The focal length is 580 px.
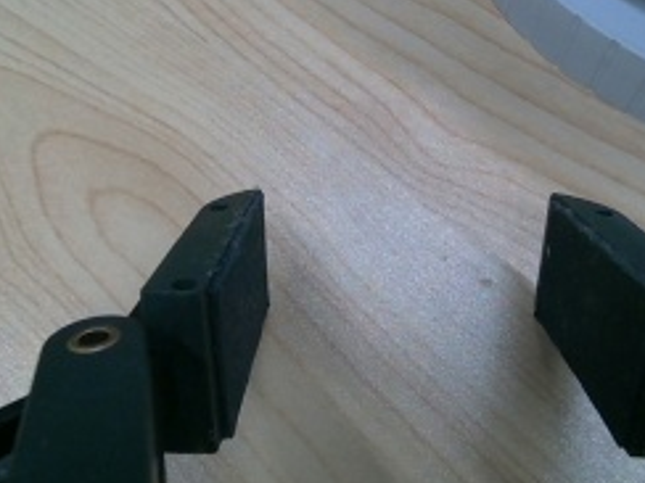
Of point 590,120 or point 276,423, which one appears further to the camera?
point 590,120

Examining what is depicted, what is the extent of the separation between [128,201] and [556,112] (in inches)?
3.75

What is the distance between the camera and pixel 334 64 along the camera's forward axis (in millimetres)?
135

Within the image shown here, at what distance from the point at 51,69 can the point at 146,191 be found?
0.04 metres

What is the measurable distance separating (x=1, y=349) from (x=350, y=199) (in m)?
0.07

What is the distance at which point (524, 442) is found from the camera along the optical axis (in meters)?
0.09

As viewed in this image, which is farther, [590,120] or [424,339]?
[590,120]

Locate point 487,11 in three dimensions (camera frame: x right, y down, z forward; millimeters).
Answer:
(42, -59, 142)

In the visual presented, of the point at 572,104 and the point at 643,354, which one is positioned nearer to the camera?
the point at 643,354

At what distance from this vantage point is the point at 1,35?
0.14m

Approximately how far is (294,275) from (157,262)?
0.03 m

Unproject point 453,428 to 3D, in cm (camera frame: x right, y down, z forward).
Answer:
(2.2, 3.1, 9.6)

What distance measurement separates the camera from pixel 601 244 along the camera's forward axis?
75 mm

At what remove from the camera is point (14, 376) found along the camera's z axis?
10.4cm

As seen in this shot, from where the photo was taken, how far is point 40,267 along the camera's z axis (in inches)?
4.49

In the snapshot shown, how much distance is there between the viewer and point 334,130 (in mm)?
126

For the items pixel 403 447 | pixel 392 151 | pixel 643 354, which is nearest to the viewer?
pixel 643 354

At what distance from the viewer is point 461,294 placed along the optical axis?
0.11 m

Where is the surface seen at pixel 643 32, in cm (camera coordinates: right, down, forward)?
(7.0, -4.5, 11.8)

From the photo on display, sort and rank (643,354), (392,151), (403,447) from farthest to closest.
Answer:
1. (392,151)
2. (403,447)
3. (643,354)

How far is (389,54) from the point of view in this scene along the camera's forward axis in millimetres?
136

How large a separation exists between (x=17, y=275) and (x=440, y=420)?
0.08 meters

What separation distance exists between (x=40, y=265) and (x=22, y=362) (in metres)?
0.02
